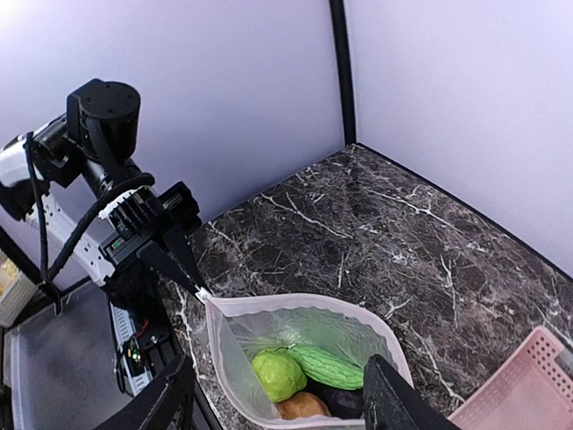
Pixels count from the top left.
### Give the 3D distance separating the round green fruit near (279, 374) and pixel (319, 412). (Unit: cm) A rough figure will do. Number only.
8

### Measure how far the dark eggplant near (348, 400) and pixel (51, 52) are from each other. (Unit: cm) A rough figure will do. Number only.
80

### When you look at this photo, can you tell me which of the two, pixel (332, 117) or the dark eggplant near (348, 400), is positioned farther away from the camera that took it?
pixel (332, 117)

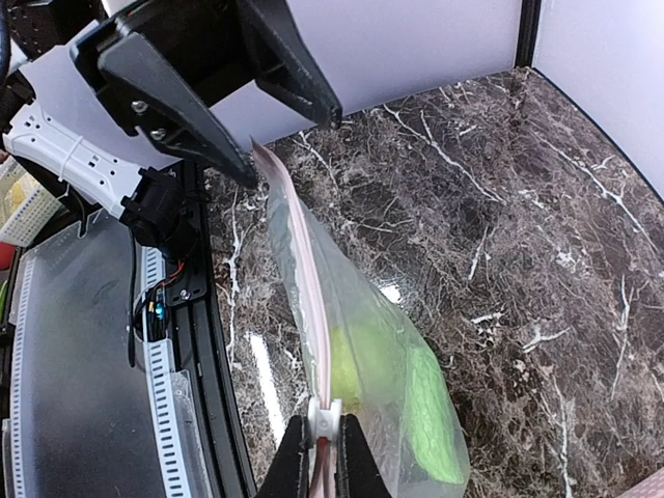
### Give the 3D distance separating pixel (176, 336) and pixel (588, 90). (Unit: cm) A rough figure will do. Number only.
82

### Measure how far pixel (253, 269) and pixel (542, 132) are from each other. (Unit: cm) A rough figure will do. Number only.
52

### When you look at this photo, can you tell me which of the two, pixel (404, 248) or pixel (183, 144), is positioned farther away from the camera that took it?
pixel (404, 248)

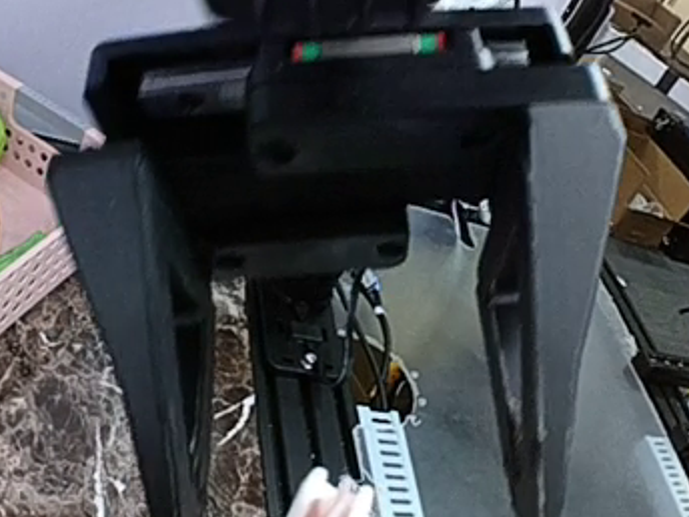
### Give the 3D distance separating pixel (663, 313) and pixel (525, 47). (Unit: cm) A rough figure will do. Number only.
305

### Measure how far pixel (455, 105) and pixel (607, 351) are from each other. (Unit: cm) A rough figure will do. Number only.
75

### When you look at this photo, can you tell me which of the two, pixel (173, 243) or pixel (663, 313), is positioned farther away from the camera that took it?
pixel (663, 313)

